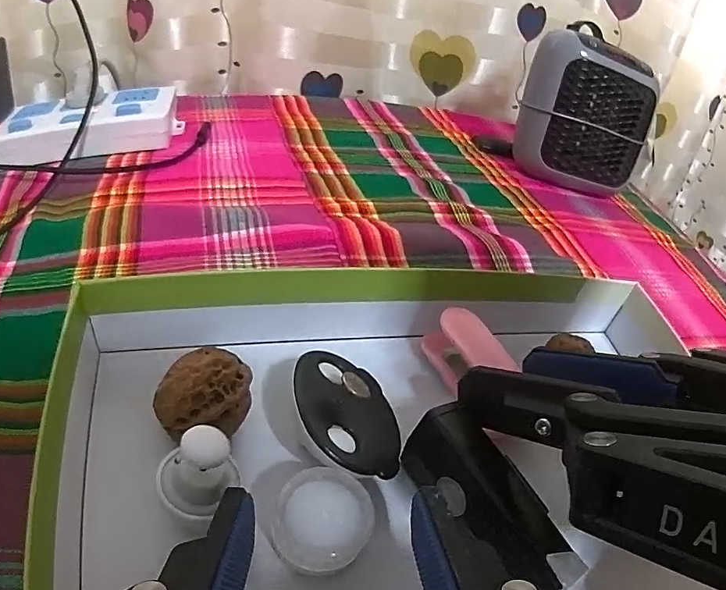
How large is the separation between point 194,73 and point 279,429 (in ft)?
1.27

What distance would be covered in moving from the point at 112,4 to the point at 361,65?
0.25m

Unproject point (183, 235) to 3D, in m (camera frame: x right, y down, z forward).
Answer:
(-0.087, -0.031, 0.224)

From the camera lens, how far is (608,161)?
35.5 centimetres

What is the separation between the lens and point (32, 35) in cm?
33.3

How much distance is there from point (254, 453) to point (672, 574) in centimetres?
16.3

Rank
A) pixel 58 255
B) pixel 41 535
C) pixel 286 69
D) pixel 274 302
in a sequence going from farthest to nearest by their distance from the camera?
pixel 286 69
pixel 58 255
pixel 274 302
pixel 41 535

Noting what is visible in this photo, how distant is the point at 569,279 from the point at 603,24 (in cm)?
50.8

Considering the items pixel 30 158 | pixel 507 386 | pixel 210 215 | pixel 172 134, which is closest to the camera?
pixel 507 386

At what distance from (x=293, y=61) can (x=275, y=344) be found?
34.8 cm

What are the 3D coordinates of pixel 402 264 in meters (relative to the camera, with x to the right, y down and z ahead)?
(0.019, -0.015, 0.238)

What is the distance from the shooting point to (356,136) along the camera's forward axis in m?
0.36

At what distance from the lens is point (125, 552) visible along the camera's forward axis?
0.11 m

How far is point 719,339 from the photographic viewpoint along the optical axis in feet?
0.87

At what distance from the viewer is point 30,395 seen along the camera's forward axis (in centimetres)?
14.1

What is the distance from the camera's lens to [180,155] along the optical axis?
289 mm

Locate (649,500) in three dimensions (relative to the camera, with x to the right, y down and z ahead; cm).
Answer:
(4.9, 3.2, 6.5)

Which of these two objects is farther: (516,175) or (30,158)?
(516,175)

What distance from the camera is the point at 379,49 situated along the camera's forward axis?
1.487 ft

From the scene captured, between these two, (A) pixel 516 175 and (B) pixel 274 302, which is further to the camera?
(A) pixel 516 175

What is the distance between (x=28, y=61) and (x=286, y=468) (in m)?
0.47

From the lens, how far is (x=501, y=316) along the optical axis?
200 millimetres
